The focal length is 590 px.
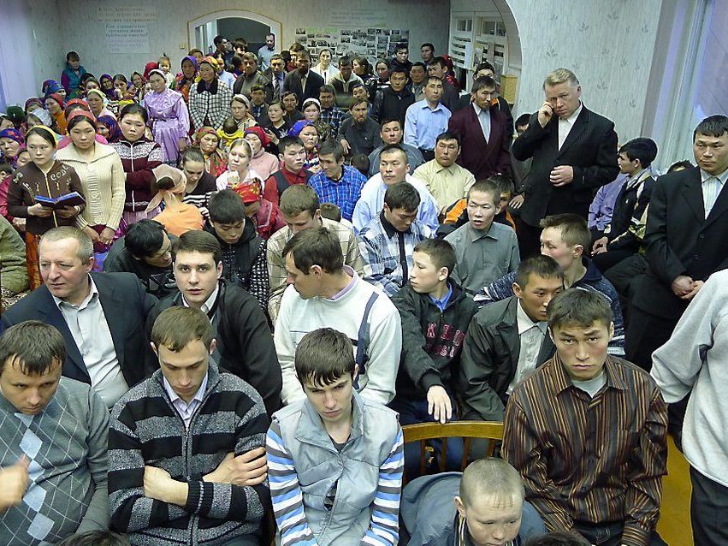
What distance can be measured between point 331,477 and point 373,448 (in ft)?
0.54

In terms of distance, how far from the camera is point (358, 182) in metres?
4.64

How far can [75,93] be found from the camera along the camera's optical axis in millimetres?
10743

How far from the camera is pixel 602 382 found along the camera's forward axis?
203 centimetres

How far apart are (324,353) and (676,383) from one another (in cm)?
129

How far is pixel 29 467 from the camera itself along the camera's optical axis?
1832mm

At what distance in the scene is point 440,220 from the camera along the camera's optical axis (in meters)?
4.56

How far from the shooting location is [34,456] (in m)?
1.84

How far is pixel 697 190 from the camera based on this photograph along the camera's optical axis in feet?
10.3

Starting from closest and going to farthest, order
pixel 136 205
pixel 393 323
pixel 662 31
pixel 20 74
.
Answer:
pixel 393 323 < pixel 136 205 < pixel 662 31 < pixel 20 74

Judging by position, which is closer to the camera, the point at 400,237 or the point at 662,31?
the point at 400,237

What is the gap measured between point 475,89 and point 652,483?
4.05 m

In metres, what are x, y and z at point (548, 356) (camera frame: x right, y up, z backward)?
(0.75, -0.34, -2.46)

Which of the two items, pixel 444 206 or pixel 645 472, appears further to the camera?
pixel 444 206

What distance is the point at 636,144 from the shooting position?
192 inches

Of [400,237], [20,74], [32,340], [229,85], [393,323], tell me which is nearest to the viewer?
[32,340]

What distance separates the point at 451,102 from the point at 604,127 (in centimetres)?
329

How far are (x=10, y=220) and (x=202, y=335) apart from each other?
311 cm

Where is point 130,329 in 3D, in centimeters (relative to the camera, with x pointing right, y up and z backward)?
(-98, -24, -243)

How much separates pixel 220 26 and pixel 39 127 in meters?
14.2

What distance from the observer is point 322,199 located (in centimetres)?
454

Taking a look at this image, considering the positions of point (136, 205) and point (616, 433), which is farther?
point (136, 205)

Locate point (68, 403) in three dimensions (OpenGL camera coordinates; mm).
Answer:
(-976, -430, -1908)
